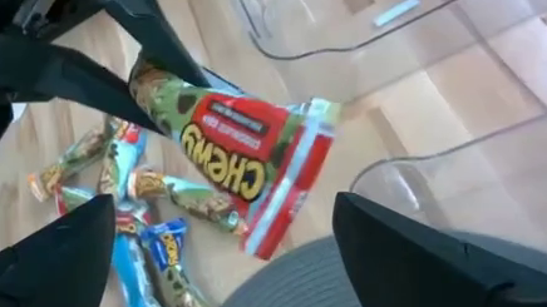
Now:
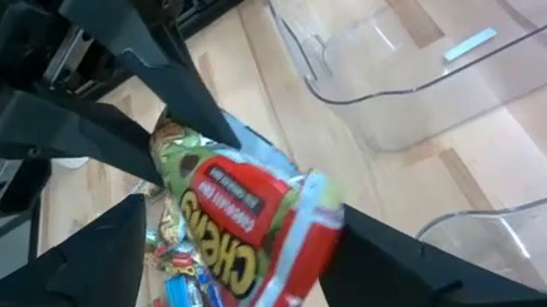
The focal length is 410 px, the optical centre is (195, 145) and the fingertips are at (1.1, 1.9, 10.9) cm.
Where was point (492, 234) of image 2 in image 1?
[409, 181]
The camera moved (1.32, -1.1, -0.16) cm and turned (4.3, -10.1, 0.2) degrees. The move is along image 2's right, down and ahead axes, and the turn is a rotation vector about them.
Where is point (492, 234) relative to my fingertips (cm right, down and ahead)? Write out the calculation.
Match in image 1: (409, 181)
Lens distortion: small, but there's too little parallax to triangulate reliably
Depth ≈ 27.6 cm
Right of the camera ≈ 20.2 cm
Down from the camera ≈ 6.1 cm
From the fingertips = (right, down, depth) - fingertips = (20.2, 6.1, 27.6) - (1.1, 1.9, 10.9) = (19.1, 4.2, 16.7) cm
Would the fingertips close on that exact spot? no
